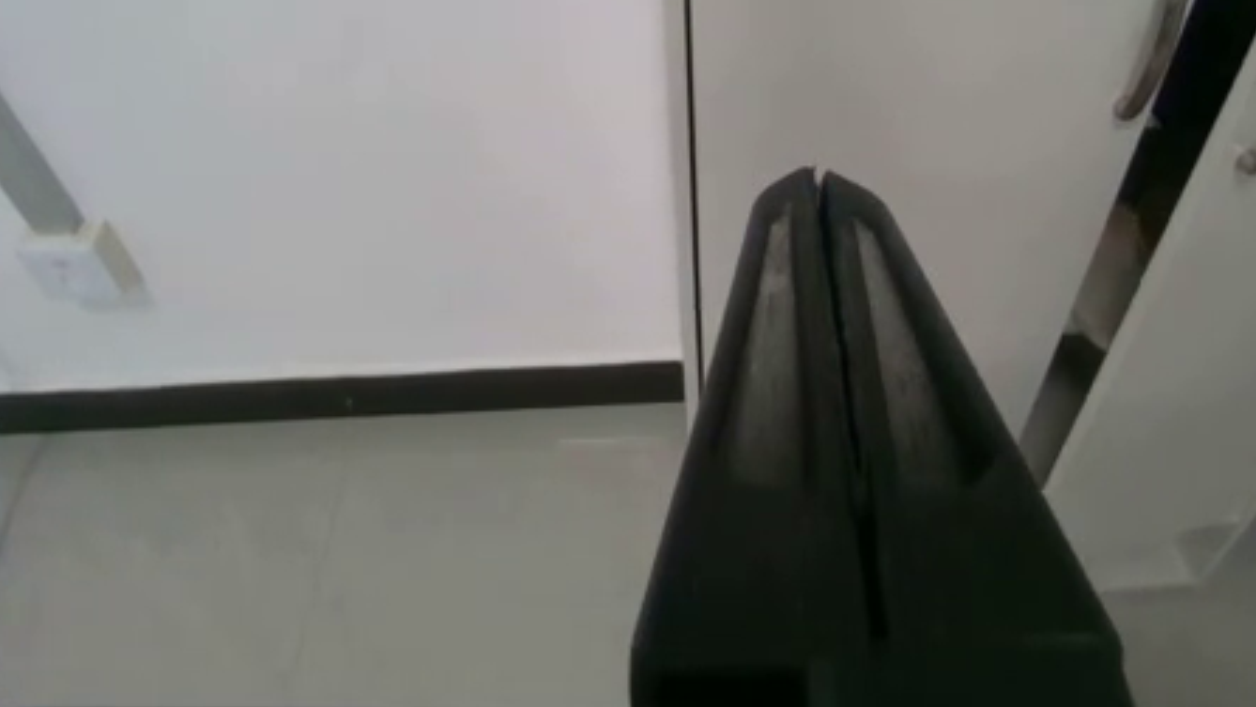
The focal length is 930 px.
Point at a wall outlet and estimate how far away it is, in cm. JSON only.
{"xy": [80, 263], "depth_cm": 88.7}
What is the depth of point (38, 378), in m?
1.041
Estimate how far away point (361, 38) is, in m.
0.771
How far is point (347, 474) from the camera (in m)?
1.063
